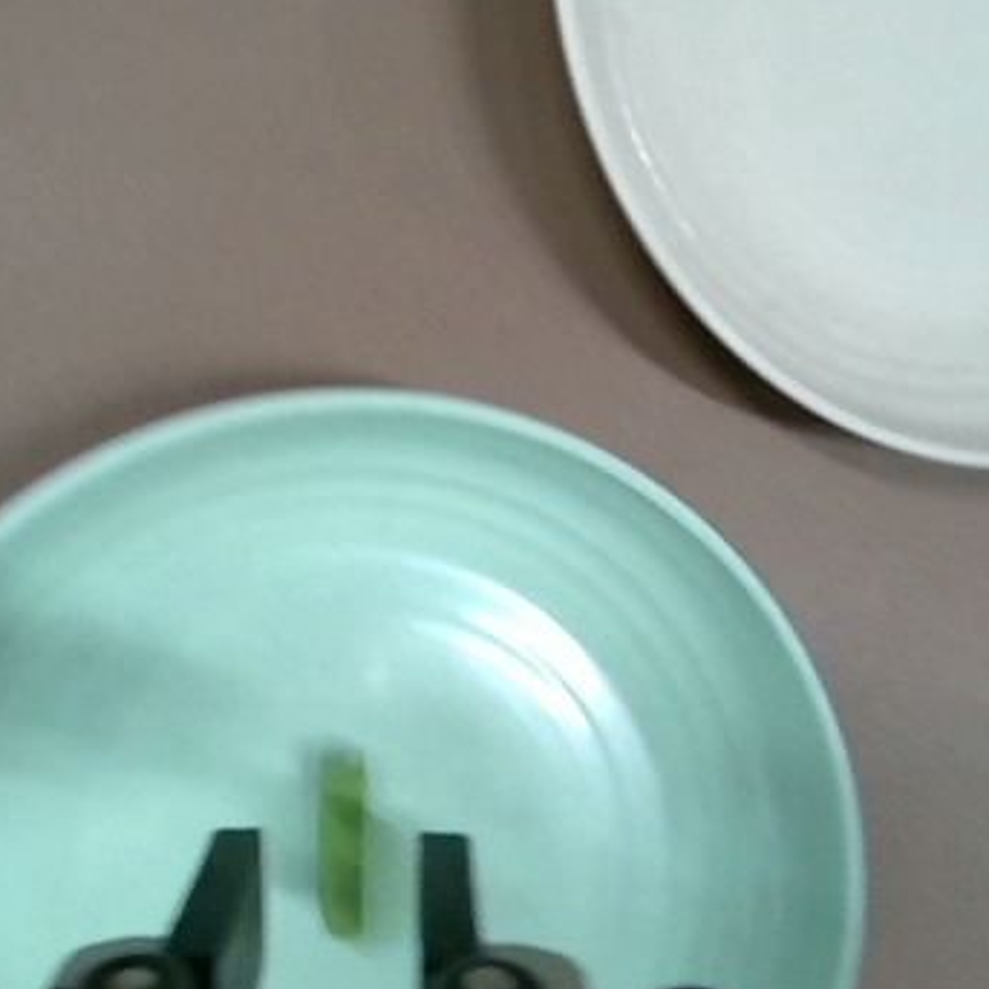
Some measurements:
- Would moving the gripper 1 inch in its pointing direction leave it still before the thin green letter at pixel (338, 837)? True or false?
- True
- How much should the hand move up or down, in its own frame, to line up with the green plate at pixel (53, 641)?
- For the arm to point straight at the green plate at pixel (53, 641), its up/down shift in the tool frame is 34 millimeters up.
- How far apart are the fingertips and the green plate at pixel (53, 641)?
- Distance from the claw tips to the green plate at pixel (53, 641) is estimated at 78 millimeters.
